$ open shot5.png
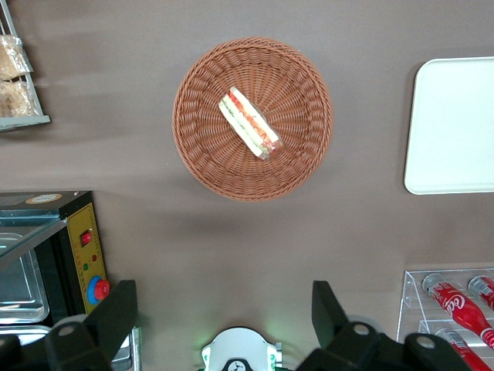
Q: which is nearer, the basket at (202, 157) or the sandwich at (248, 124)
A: sandwich
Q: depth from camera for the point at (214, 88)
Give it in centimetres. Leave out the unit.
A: 57.0
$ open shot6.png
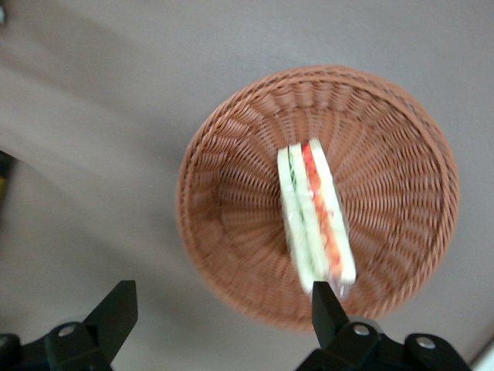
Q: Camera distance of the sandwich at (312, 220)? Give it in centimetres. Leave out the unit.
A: 27.6
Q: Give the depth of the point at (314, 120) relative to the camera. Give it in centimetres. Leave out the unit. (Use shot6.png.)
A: 33.3
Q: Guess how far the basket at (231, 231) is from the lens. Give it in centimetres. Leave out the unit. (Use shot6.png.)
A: 37.1
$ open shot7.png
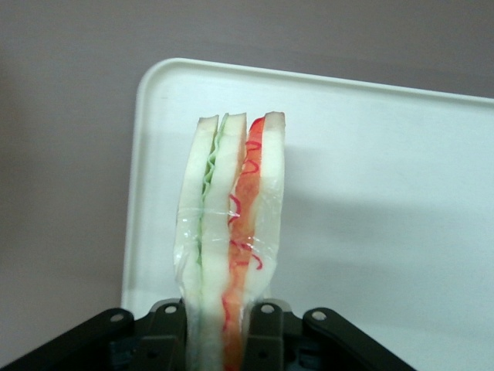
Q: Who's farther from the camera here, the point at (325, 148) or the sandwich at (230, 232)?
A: point at (325, 148)
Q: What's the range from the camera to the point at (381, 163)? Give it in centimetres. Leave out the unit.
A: 24.9
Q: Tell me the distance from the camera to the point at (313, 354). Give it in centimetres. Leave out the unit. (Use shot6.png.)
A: 8.5
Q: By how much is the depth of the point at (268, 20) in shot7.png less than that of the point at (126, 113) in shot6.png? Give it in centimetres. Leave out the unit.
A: 11.6
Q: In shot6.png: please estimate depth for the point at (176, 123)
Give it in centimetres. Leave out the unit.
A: 35.6
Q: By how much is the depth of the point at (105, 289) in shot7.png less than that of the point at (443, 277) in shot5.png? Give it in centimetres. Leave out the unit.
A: 40.0
